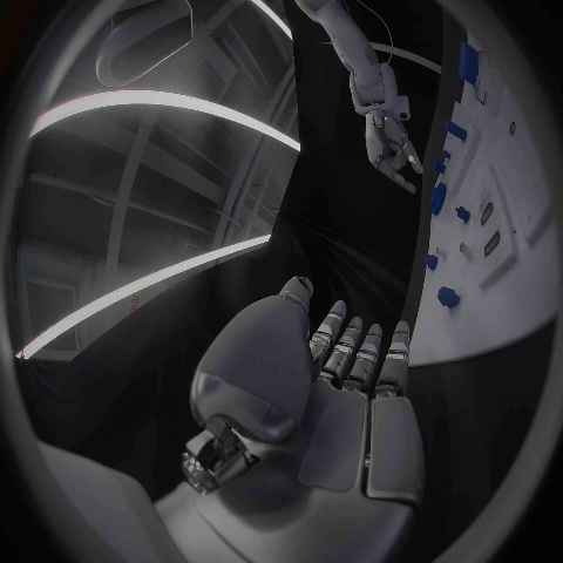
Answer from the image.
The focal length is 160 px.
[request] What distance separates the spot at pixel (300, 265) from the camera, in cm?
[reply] Looks like 117.5 cm.
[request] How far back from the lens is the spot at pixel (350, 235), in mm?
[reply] It's roughly 1190 mm from the lens.
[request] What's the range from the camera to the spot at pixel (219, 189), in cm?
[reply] Close to 228.3 cm.
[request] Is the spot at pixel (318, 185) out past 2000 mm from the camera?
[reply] no
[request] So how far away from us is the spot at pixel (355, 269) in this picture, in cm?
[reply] Around 105.5 cm.
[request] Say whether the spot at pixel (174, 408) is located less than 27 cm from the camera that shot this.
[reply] no
